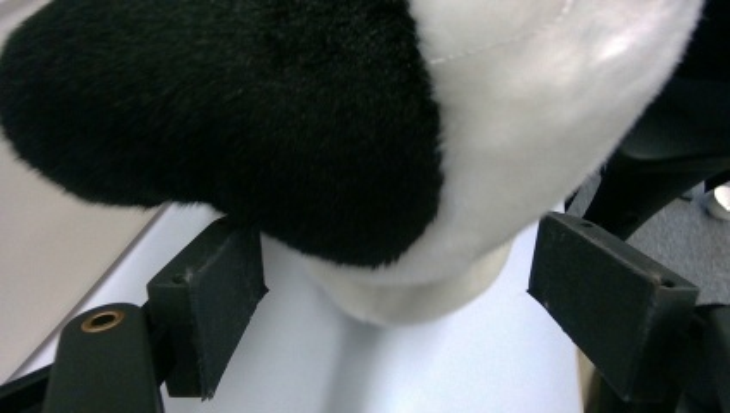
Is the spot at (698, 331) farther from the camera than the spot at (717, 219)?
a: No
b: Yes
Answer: a: No
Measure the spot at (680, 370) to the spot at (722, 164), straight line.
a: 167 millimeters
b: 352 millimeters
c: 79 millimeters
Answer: b: 352 millimeters
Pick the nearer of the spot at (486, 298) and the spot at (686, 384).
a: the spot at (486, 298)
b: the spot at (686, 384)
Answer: b: the spot at (686, 384)
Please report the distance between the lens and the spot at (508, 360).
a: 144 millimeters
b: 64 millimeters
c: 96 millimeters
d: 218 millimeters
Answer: d: 218 millimeters
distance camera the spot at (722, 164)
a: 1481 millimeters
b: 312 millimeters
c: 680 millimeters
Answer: b: 312 millimeters
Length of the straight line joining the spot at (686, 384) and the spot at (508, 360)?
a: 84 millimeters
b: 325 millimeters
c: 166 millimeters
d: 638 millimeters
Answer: c: 166 millimeters
